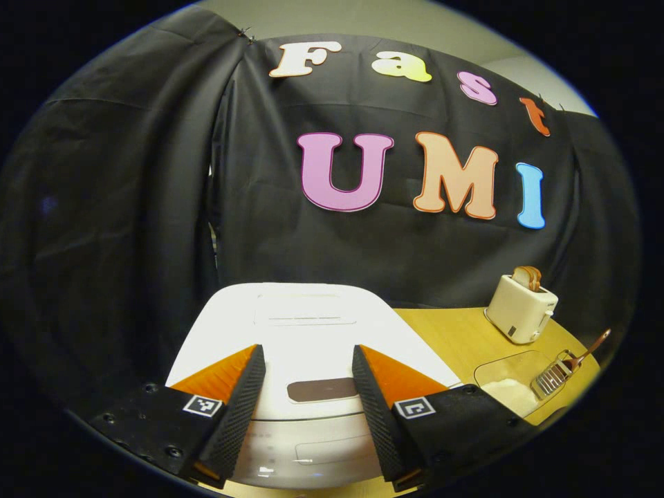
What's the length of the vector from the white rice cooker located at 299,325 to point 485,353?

19.2 inches.

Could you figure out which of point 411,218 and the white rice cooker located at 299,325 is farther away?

Point 411,218.

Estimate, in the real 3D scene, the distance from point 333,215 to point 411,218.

9.6 inches.

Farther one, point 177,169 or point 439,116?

Point 439,116.

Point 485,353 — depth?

15.0 inches.

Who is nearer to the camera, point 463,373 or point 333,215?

Point 463,373.

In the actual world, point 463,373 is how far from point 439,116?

31.8 inches.

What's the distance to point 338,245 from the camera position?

27.0 inches.

